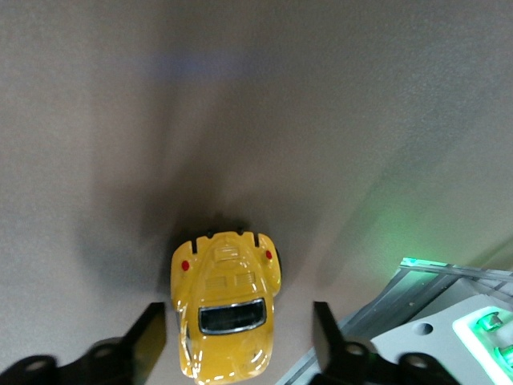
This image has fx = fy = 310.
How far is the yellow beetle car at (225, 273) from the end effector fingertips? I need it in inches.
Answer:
2.3 inches
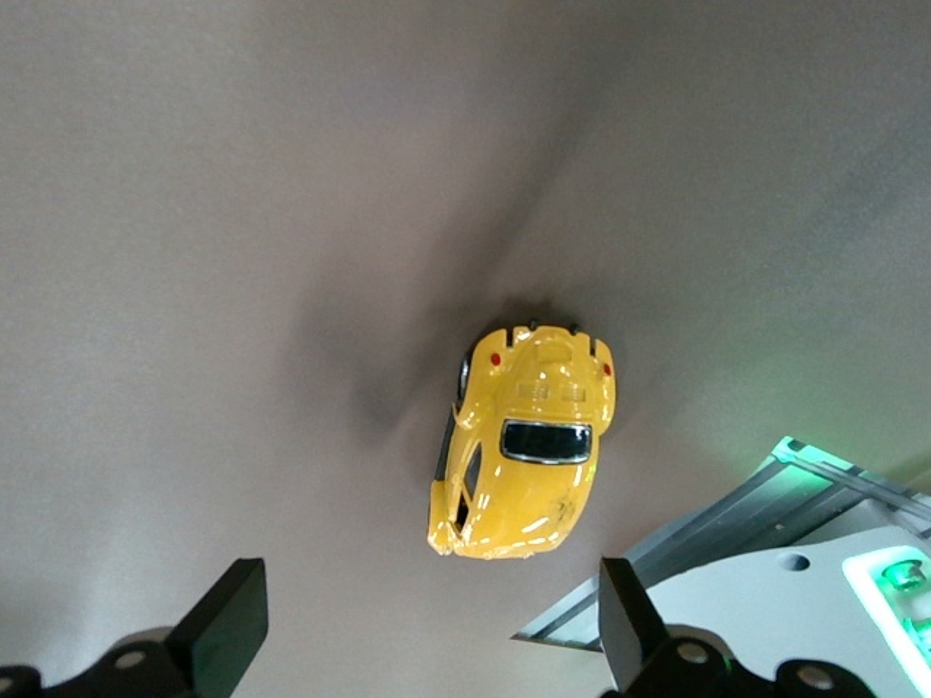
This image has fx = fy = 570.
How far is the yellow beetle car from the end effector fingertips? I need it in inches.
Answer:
2.1 inches
